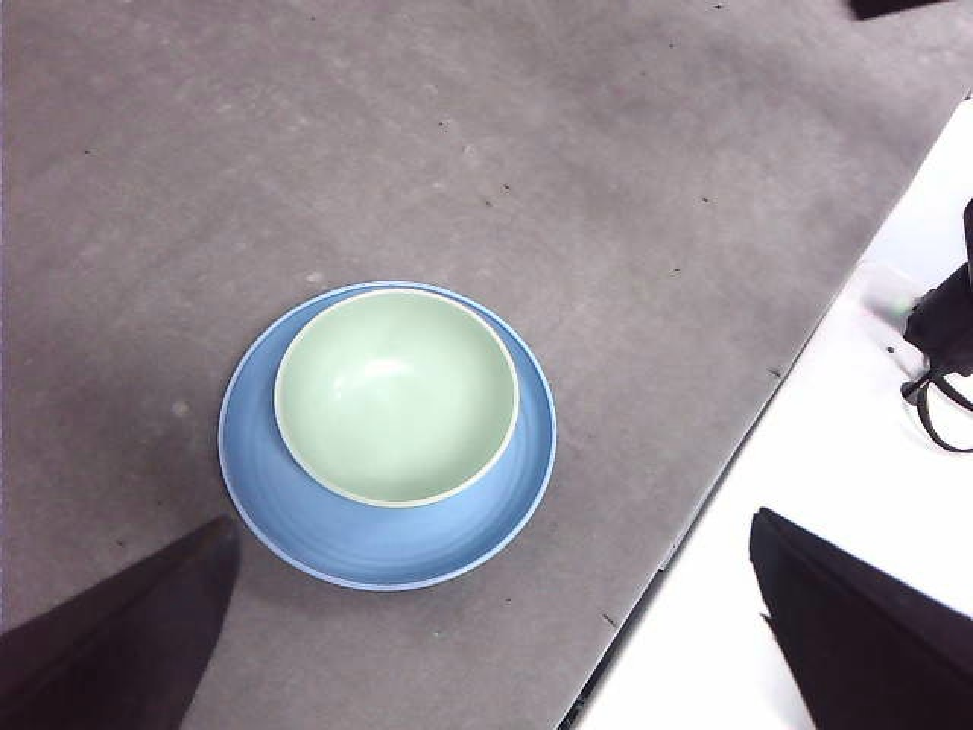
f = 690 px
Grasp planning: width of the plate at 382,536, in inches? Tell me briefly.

Measured across, the plate at 382,536 comes to 8.0 in.

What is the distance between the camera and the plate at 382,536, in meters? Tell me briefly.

The estimated depth of the plate at 382,536 from the camera is 0.397 m.

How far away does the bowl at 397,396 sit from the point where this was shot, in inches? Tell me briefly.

Relative to the camera, the bowl at 397,396 sits at a depth of 17.5 in.

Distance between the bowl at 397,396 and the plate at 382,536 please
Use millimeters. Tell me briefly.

Between the bowl at 397,396 and the plate at 382,536, the distance is 92 mm.

